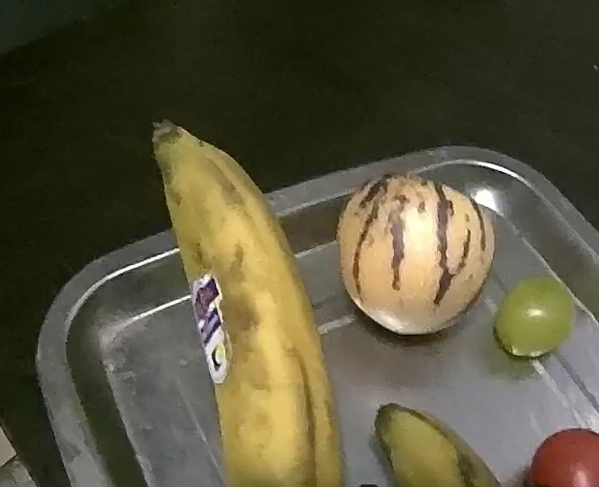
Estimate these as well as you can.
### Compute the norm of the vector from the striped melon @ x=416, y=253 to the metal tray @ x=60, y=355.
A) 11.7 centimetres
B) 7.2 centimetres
A

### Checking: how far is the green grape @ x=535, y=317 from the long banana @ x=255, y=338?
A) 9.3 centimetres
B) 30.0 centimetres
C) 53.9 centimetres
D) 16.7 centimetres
A

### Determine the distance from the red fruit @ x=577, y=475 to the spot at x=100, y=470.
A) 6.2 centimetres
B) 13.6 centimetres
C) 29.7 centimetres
B

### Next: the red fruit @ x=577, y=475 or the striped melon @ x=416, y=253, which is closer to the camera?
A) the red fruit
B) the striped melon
A

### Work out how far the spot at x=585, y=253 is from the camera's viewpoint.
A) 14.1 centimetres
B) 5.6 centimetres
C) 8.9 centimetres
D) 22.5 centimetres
D

